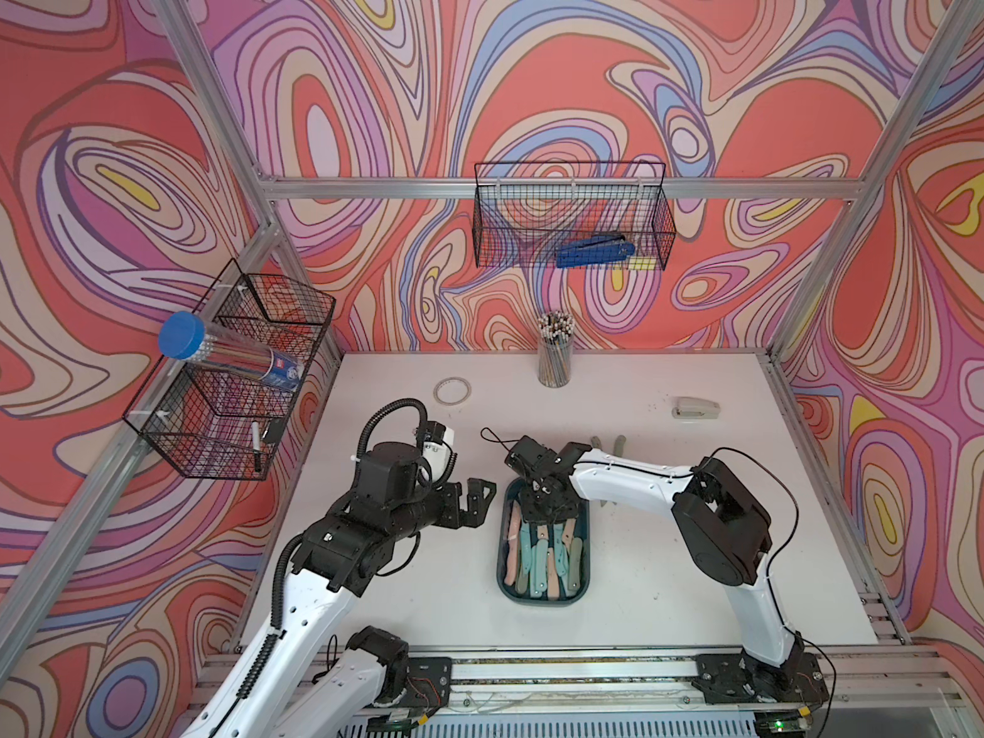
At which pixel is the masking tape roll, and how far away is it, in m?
(470, 390), 1.147 m
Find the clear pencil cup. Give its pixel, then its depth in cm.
(556, 330), 102.3 cm
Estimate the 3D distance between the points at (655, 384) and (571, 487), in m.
0.57
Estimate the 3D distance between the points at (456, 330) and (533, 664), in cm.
79.2
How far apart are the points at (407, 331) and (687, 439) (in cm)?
75.6
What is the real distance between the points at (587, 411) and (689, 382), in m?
0.28
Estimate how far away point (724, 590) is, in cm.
58.9
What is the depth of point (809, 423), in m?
1.14
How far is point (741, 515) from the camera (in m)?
0.55
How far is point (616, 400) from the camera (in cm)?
113.0
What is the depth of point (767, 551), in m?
0.56
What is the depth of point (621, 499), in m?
0.62
